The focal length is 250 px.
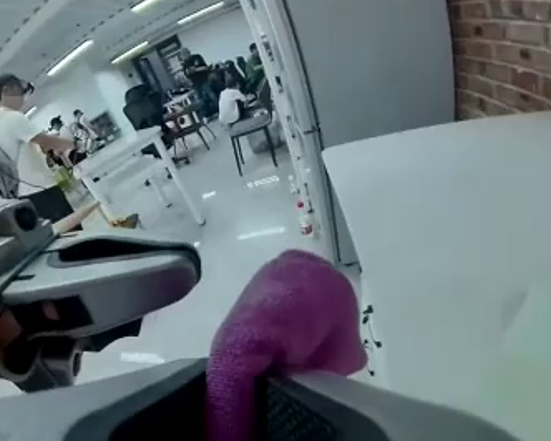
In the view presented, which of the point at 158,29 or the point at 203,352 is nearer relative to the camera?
the point at 203,352

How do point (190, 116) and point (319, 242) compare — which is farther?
point (190, 116)

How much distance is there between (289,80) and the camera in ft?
2.343

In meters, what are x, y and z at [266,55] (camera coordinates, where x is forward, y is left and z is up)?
(1.104, 0.022, 0.797)

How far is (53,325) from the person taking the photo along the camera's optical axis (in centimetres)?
9.2

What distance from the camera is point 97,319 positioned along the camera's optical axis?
3.83 inches

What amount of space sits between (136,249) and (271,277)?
91 mm

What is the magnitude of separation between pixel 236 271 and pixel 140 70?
4492 millimetres

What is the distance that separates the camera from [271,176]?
7.390 ft

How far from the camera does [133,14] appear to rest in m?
3.167

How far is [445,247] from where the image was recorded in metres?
0.247

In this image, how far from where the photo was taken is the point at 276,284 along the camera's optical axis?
0.104 metres

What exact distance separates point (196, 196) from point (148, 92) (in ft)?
4.923

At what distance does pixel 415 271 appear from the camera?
0.776 feet

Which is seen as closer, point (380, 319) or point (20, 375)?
point (20, 375)

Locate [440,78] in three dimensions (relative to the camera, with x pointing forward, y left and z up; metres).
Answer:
(0.713, -0.549, 0.460)

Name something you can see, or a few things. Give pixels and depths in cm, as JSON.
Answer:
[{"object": "purple cloth", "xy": [244, 400], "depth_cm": 8.0}]

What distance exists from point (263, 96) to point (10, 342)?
235.2 centimetres
